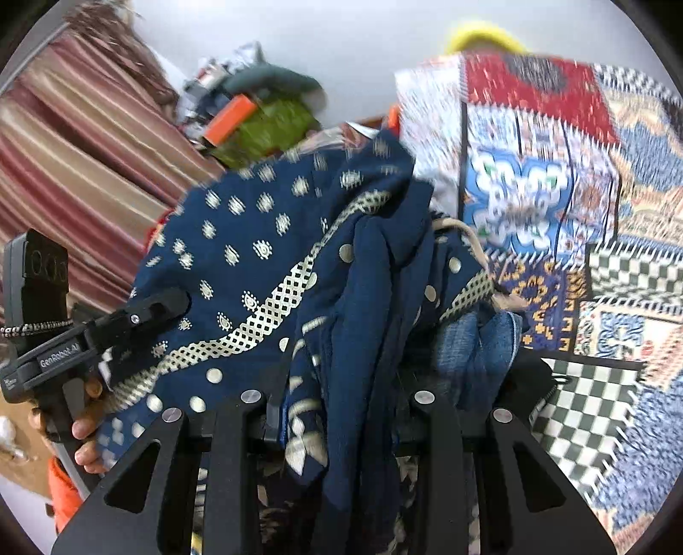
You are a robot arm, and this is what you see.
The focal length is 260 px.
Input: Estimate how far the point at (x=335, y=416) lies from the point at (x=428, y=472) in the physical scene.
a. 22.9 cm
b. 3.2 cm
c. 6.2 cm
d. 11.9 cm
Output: b
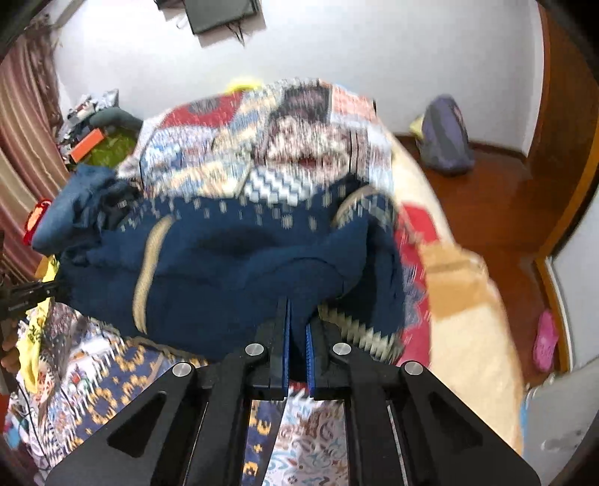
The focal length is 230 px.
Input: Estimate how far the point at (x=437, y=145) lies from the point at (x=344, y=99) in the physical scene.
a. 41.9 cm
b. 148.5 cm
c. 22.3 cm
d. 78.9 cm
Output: d
